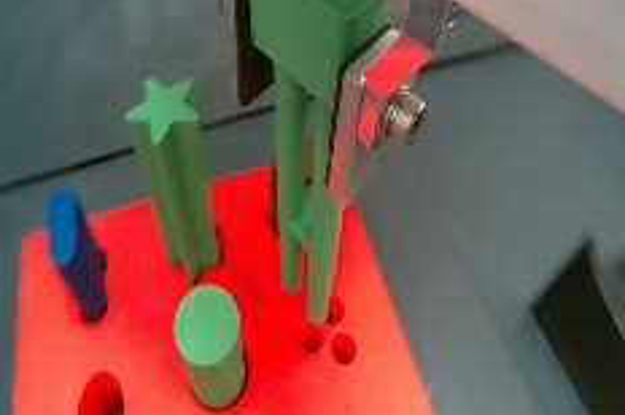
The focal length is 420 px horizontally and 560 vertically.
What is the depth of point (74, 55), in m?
0.365
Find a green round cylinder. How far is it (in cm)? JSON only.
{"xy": [208, 348], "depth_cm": 20.4}
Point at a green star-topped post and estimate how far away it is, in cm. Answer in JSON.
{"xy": [173, 176], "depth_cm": 21.5}
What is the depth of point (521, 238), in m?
0.350
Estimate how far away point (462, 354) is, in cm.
30.5
